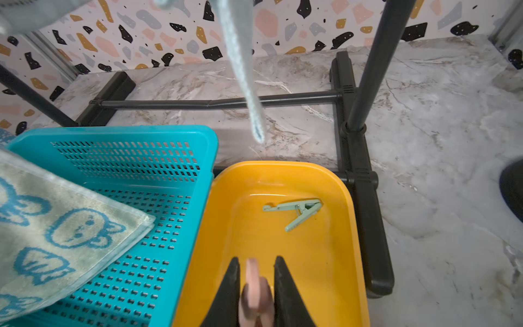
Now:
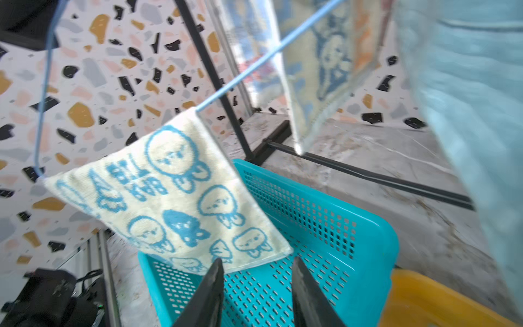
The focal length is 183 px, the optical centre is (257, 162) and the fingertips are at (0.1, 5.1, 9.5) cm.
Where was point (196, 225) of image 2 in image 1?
out of view
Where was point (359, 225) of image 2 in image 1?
[191, 142]
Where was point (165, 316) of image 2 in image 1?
out of view
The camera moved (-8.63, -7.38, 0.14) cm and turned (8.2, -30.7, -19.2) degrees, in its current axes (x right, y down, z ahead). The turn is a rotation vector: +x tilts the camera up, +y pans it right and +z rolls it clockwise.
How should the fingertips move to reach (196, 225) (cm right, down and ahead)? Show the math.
Same point in image 1: out of view, so can't triangulate
Depth by eye ~ 22.7 cm
Right of the camera ~ -7.6 cm
Down from the camera ~ 7.3 cm
Offset = (right, down, depth) - fingertips = (-7.6, 7.3, 22.7) - (0.1, 5.1, 9.5) = (-7.7, 2.2, 13.2) cm
Between the fingers? no
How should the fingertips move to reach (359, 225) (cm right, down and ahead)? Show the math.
Same point in image 1: (191, 142)
Lens distortion: small
Without the rotation = (191, 142) rotated by (-8.2, 30.7, 19.2) degrees = (296, 165)
Parallax in x = 296 - 359 = -63 px
Pixels from centre = 296 - 257 = 39 px
Depth = (focal length * move right - pixels from centre * move ahead) / parallax = (183 * (-8.63) - 39 * 0.14) / (-63) = (-1579.29 - 5.46) / (-63) = -1584.75 / (-63) = 25.2 cm
Right of the camera ~ 14.1 cm
Down from the camera ~ 8.1 cm
Offset = (right, down, depth) - fingertips = (14.1, 8.1, 25.2) - (0.1, 5.1, 9.5) = (14.0, 3.0, 15.7) cm
Between the fingers? no
